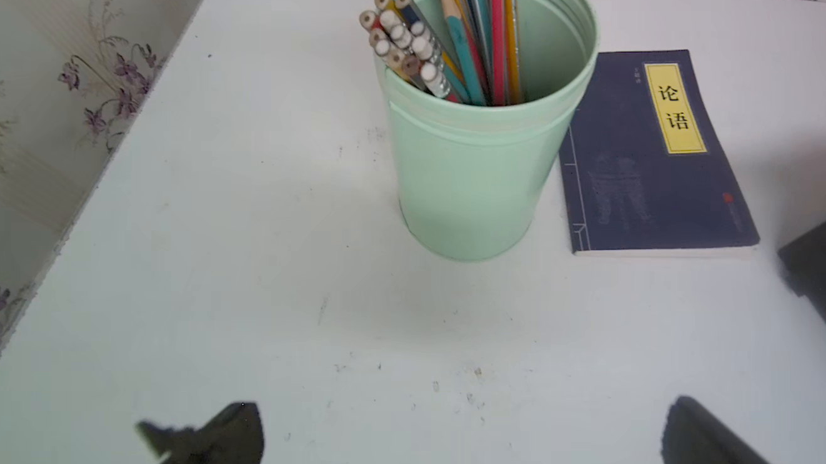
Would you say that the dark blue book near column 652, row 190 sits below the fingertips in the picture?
no

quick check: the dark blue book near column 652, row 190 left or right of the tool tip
right

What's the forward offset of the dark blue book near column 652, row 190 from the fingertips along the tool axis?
22.0 cm

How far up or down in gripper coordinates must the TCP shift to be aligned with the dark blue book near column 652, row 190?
down: 6.3 cm

